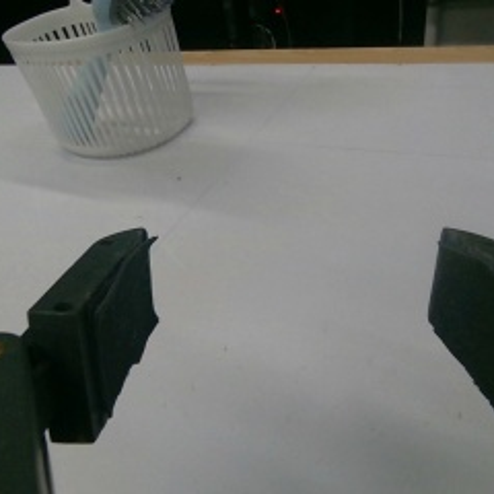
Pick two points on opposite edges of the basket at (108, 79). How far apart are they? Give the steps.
Physical size: about 11.6 cm
Opposite edges: (39, 106), (176, 45)
Apparent size = sqrt((176 - 39)^2 + (106 - 45)^2) = 150 px
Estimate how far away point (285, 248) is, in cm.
24.5
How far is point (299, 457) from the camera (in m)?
0.160
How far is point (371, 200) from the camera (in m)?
0.262
